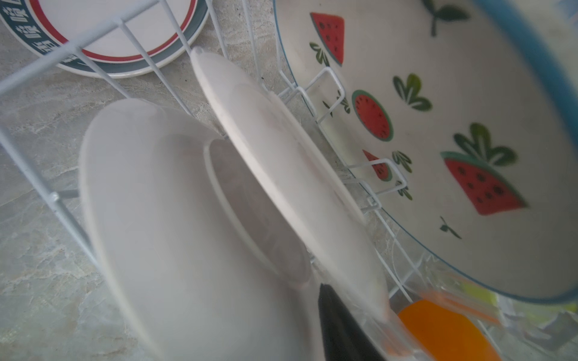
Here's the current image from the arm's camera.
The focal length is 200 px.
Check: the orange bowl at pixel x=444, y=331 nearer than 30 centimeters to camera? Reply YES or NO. YES
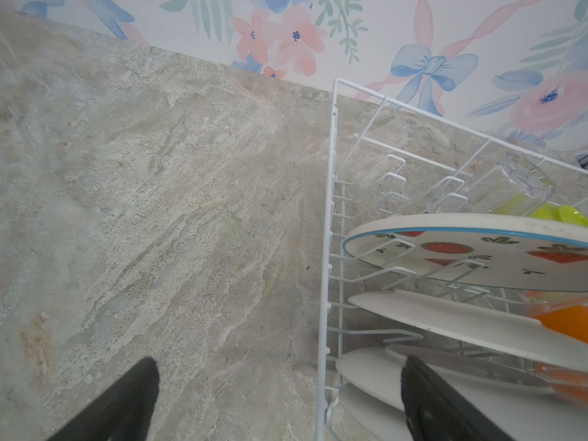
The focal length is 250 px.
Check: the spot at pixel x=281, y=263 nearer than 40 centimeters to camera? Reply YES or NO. YES
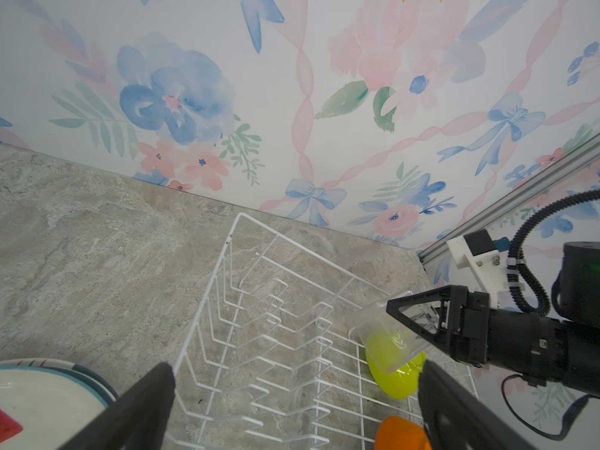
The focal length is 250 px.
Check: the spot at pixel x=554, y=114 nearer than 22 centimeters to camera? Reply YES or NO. NO
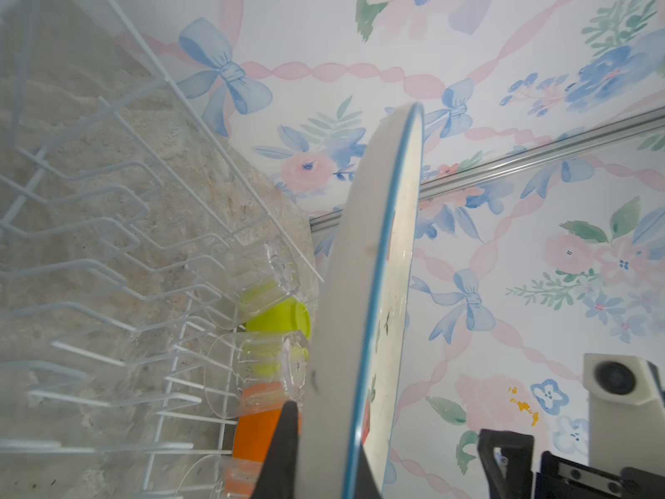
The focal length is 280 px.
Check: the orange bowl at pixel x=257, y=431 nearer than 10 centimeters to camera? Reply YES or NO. NO
